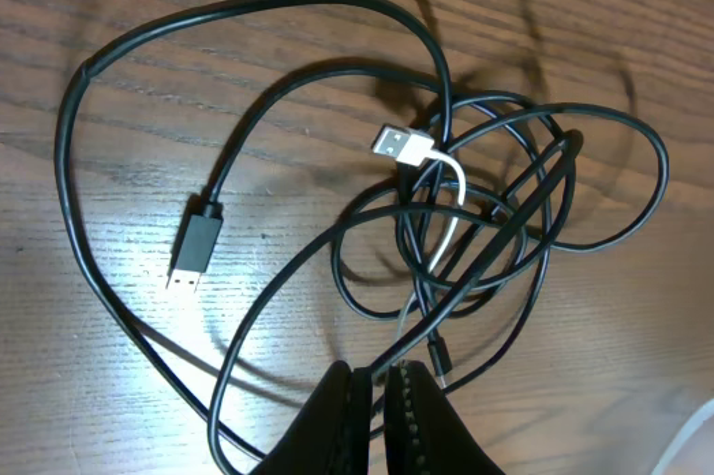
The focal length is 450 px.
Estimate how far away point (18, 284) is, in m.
0.18
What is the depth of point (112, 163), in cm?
17.0
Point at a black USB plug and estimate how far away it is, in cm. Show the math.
Location: (201, 227)
Edge pixels: (177, 241), (210, 252)
Size in pixels = √((210 − 177)² + (252 − 241)²) = 35 px
Real size ≈ 1.4 cm
Distance = focal length × real size ÷ size in pixels = 450 × 1.4 ÷ 35 = 18.0 cm
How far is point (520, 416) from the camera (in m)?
0.35
